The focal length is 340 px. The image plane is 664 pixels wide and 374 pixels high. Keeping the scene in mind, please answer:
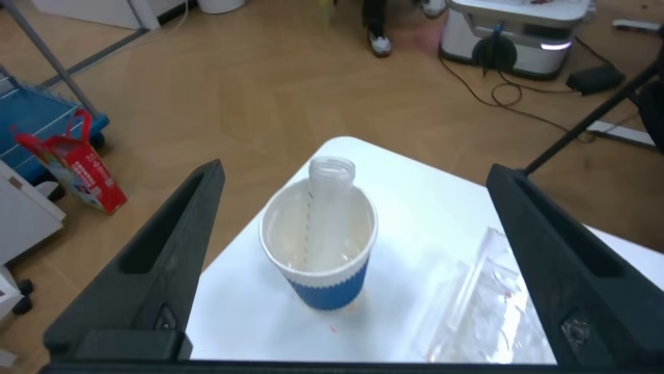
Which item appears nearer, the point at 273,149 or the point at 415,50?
the point at 273,149

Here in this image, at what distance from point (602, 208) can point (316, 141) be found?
1.057 meters

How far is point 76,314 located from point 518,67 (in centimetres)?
188.2

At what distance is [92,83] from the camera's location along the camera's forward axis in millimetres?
2010

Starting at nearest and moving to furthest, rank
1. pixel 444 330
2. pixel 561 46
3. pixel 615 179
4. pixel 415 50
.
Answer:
pixel 444 330 < pixel 615 179 < pixel 561 46 < pixel 415 50

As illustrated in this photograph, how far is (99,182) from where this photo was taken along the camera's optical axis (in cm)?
119.9

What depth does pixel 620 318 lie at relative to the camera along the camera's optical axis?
69mm

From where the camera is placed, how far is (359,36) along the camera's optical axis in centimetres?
200.0

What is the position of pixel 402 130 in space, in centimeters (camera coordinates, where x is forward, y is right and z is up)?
(144.6, 32.6, 24.1)

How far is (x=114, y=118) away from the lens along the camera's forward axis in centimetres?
174.1

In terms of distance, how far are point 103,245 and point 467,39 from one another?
71.53 inches

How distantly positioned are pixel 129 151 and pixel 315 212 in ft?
5.308

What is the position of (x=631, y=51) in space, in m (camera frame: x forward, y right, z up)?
(1.650, 1.513, 0.669)

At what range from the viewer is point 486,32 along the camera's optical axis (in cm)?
155.7

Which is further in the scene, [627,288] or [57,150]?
[57,150]

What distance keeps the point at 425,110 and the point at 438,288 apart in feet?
4.472

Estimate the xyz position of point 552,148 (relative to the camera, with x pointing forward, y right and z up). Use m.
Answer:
(1.079, 0.733, 0.124)

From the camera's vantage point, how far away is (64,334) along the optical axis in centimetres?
6.9

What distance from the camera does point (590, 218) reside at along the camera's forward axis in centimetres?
109.2

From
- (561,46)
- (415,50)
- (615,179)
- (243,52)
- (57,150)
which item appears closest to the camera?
(57,150)

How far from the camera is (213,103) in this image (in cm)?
173.4

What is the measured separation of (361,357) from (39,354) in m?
1.186

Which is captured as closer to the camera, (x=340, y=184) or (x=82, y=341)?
(x=82, y=341)
